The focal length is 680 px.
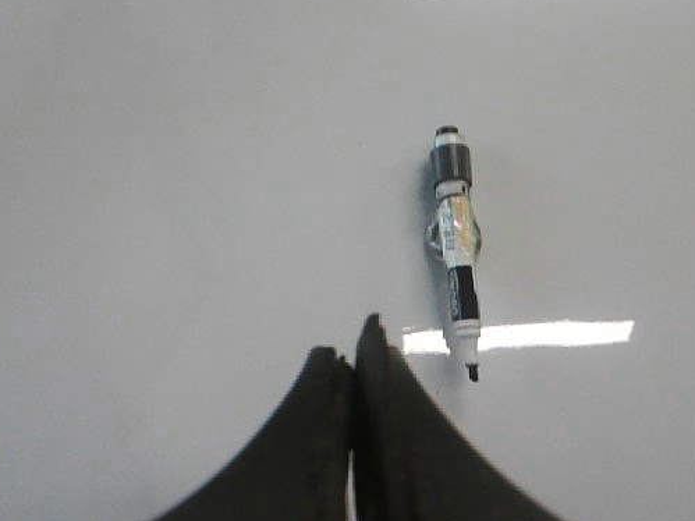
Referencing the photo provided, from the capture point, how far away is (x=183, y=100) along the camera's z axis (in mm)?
408

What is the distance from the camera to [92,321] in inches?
15.09

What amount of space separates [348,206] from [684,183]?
0.629 ft

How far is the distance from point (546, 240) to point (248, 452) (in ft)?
1.065

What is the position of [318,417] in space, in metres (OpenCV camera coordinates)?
(-0.004, 0.022, 0.096)

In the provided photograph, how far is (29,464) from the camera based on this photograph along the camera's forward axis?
369 mm

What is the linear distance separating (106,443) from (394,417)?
0.316 metres

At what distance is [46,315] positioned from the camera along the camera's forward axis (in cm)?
38.5

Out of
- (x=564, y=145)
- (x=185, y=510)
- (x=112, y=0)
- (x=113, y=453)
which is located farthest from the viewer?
(x=112, y=0)

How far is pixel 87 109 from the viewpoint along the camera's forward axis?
409 millimetres

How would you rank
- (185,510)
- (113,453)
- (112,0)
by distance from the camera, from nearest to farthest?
(185,510) → (113,453) → (112,0)

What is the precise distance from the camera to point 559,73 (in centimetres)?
40.4

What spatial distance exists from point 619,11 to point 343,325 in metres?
0.253

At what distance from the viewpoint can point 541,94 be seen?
40.2cm

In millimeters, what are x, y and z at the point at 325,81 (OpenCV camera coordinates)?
(-13, -108, 408)

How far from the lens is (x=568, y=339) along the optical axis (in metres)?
0.372

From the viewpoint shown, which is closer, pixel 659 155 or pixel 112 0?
pixel 659 155

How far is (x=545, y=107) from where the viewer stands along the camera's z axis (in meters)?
0.400

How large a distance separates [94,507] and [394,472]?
33.0cm

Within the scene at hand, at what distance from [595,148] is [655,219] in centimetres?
5.2

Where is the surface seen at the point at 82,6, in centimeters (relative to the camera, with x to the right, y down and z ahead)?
(-16.3, -15.7, 42.3)

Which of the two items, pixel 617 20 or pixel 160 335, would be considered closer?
pixel 160 335
